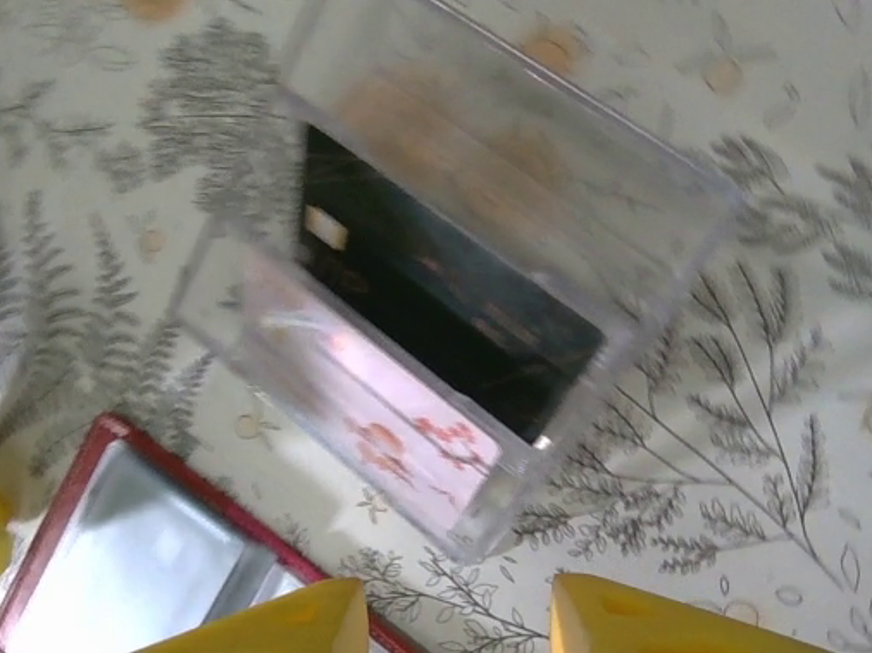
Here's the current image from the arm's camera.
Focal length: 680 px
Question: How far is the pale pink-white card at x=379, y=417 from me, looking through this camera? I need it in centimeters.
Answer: Approximately 19 centimeters

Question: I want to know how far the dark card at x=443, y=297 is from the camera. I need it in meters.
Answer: Approximately 0.16 meters

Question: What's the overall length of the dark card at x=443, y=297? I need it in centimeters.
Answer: Approximately 8 centimeters

